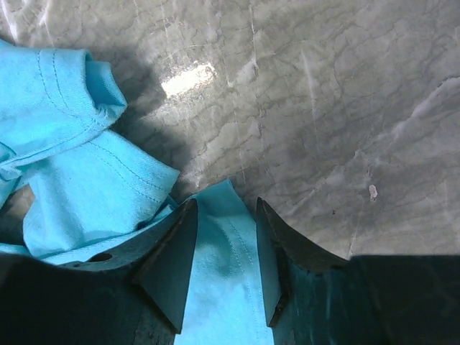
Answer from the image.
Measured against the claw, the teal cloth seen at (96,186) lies left.
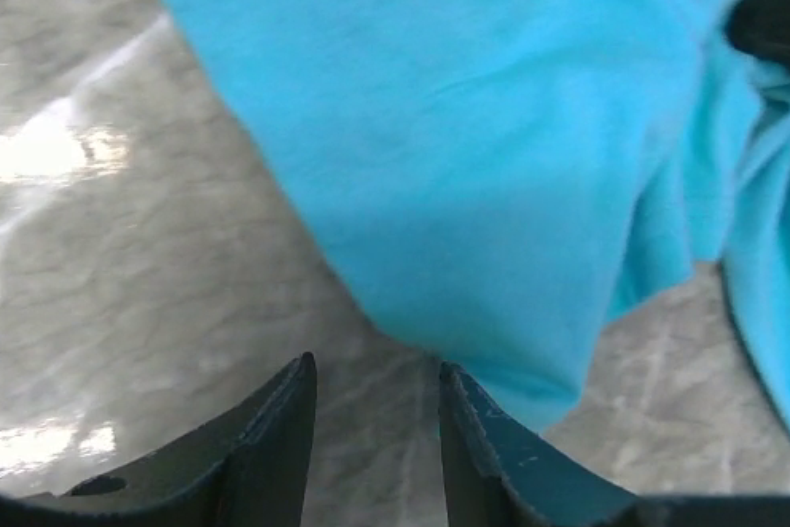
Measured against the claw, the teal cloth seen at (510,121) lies right.
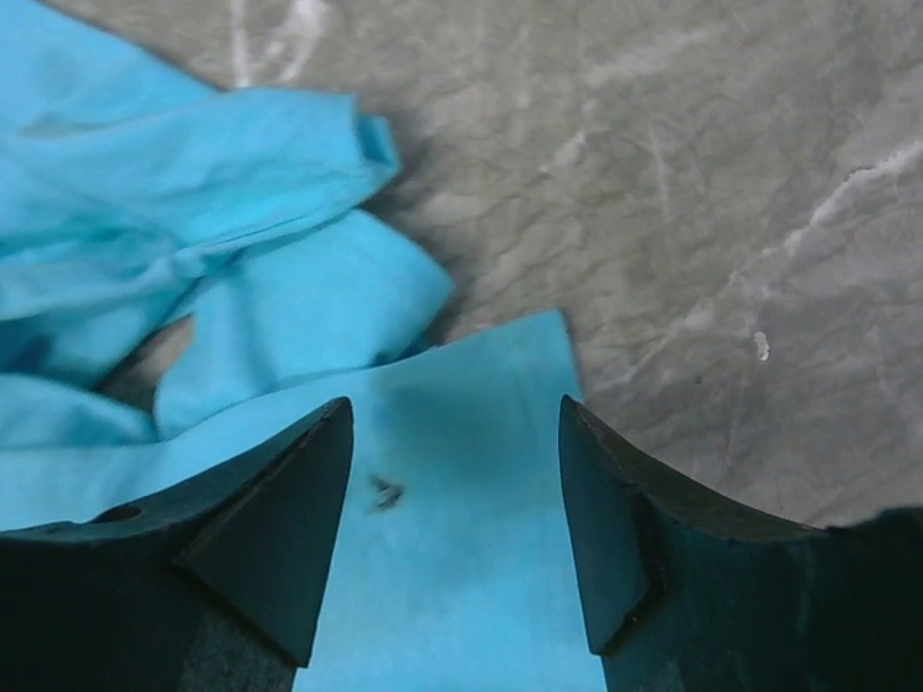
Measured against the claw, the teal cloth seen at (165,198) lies left.
